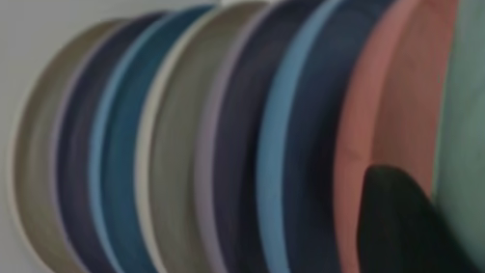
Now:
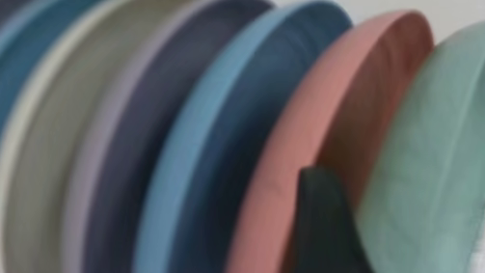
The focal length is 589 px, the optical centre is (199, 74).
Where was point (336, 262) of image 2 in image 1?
on the gripper
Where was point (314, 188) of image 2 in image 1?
on the gripper
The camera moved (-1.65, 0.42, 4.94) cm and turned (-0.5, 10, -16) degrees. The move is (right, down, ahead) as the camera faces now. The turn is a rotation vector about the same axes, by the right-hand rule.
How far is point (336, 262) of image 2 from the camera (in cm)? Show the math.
Match in image 1: it moves with the camera, so can't triangulate
Depth ≈ 9.1 cm
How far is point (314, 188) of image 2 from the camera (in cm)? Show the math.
Match in image 1: it moves with the camera, so can't triangulate
Depth ≈ 11.4 cm
